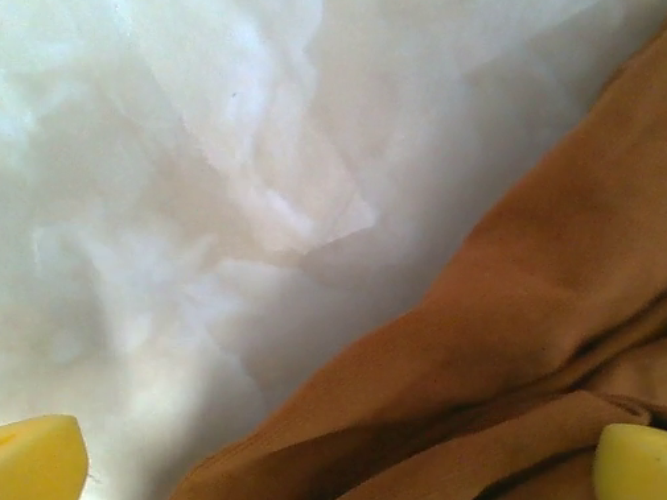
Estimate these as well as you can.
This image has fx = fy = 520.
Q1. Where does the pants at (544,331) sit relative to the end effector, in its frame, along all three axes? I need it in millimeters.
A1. right by 46, up by 6, forward by 28

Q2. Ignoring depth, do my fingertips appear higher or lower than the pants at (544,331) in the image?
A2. lower

